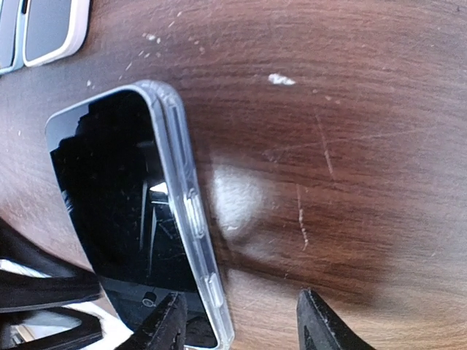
Tell me the end-effector-frame translation to the phone seen at column 119, row 145.
left by 0.049m / up by 0.061m / forward by 0.025m

Along the approach direction, how far is the case seen at column 163, row 100 past the fingertips?
0.028m

In this wrist-cam shot, is the case seen at column 163, row 100 right of the fingers? Answer yes or no.
no

Please report the up or down distance, in the wrist camera image, between the gripper's pointing line and the case seen at column 163, row 100.
up by 0.077m

